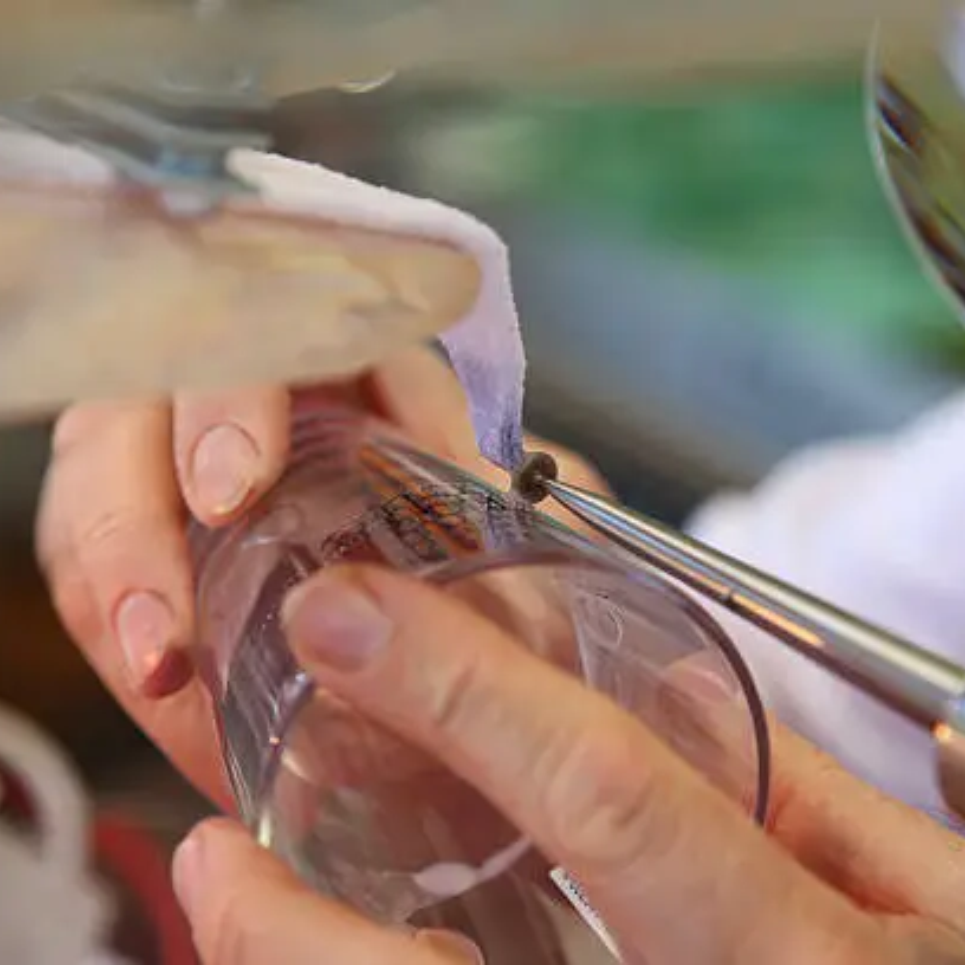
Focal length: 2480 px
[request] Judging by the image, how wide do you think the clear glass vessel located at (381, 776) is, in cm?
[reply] 6.4cm.
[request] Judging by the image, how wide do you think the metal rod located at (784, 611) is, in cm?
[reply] 0.6cm.
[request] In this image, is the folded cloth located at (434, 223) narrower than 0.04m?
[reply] Yep.
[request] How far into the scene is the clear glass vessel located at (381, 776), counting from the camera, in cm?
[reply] 35.7cm.
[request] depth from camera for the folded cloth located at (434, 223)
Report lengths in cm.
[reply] 31.8cm.
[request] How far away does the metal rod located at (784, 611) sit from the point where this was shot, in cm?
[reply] 32.9cm.
